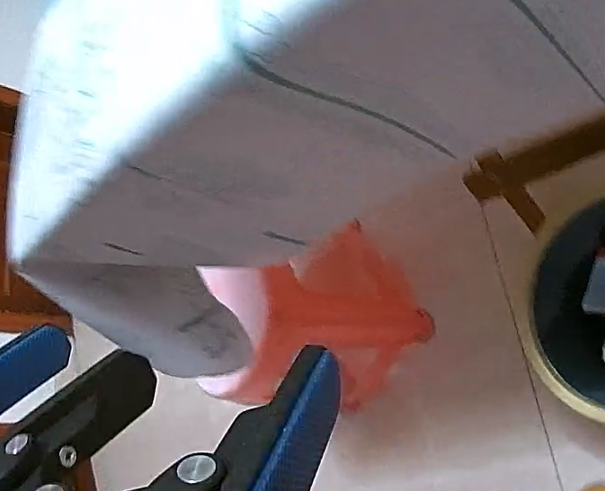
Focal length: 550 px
Estimate the distance between the camera and pixel (230, 353).
A. 109.9 inches B. 19.7 inches C. 34.9 inches D. 61.9 inches
B
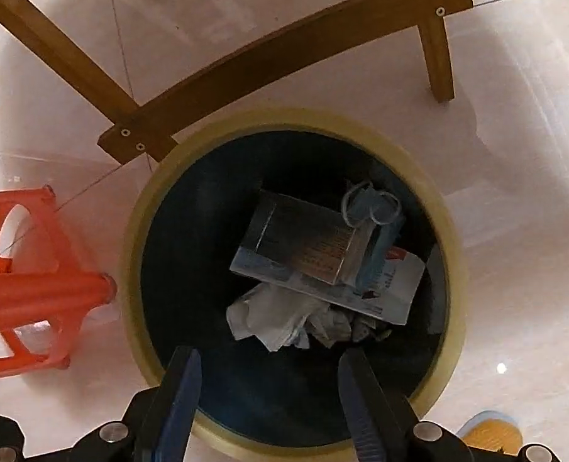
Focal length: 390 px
Estimate the distance between the camera and pixel (405, 98).
A. 33.9 inches B. 18.2 inches
B
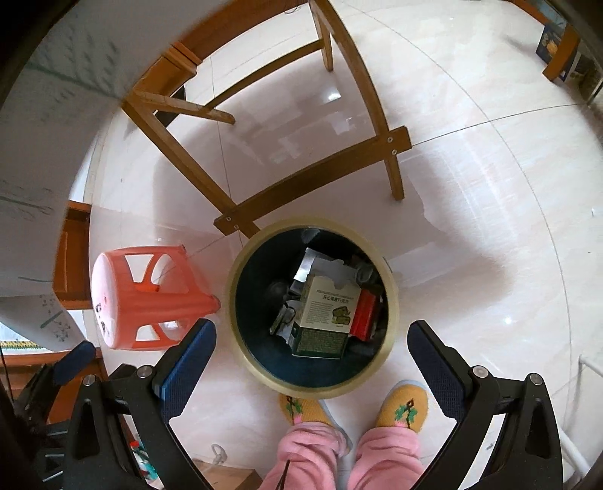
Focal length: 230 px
Estimate the distance between the camera and pixel (418, 88).
A. 19.5 inches B. 41.1 inches
A
